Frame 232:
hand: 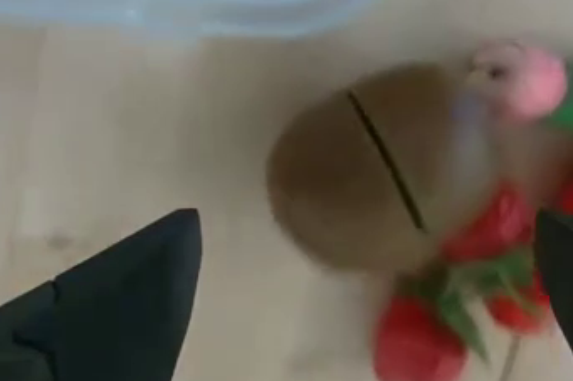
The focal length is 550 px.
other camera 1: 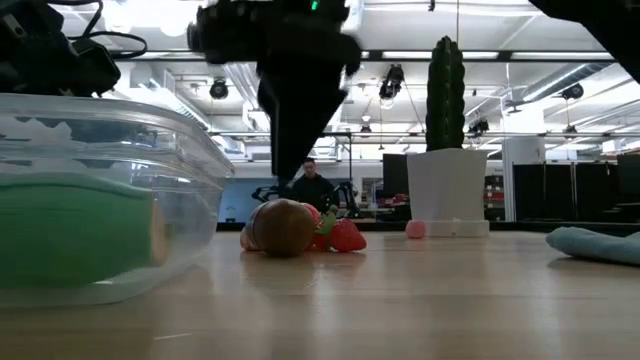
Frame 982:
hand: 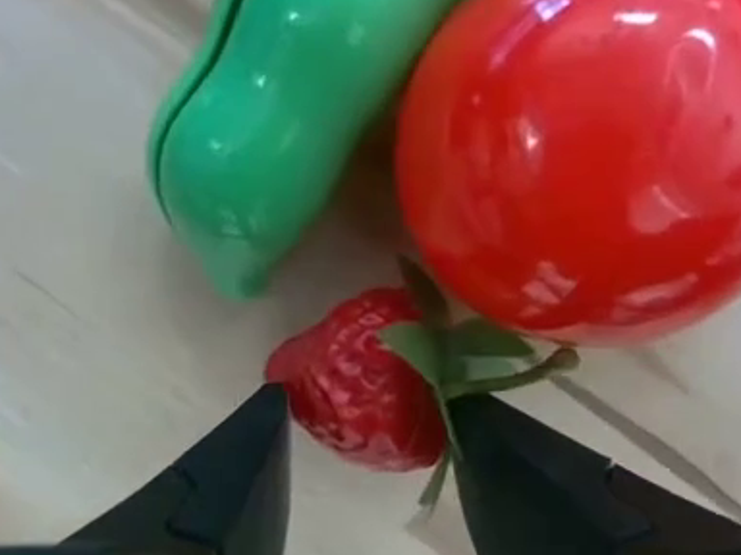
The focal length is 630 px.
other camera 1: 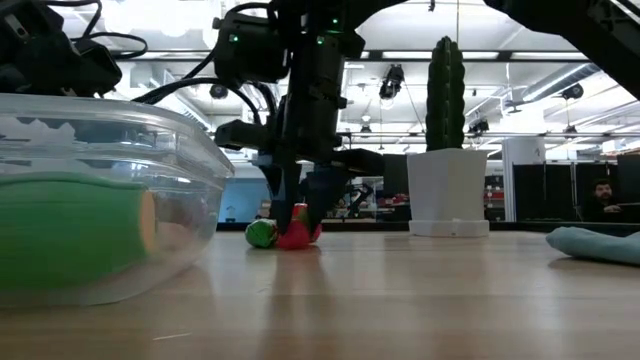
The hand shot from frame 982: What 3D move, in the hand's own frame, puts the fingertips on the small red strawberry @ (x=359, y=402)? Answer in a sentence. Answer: I'd say 0.2 inches to the left, 0.1 inches up and 0.1 inches back.
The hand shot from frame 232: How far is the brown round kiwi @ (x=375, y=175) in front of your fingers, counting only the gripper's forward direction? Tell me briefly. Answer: Around 1.3 inches to go.
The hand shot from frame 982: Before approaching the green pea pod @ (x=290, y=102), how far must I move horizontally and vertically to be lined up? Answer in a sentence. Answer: Adjust 0.6 inches to the left and 2.0 inches up.
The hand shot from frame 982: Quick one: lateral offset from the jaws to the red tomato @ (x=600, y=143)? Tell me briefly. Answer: Roughly 0.9 inches to the right.
